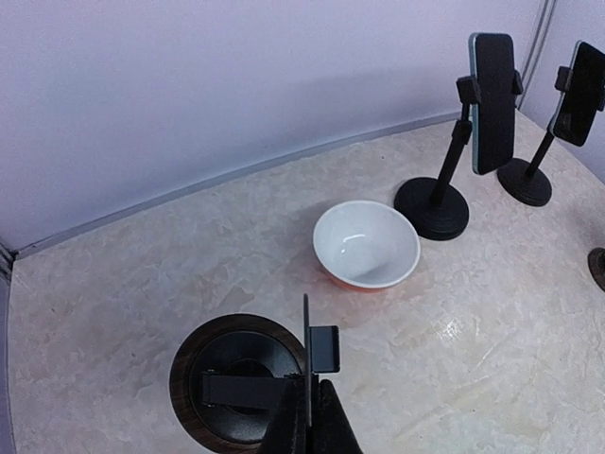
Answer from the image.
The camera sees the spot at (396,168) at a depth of 51.7 centimeters.
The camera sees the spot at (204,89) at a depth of 40.6 centimeters.
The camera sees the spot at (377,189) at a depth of 48.6 centimeters.
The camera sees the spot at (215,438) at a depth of 16.3 centimeters.
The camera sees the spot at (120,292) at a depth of 36.9 centimeters.
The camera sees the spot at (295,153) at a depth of 54.8 centimeters.
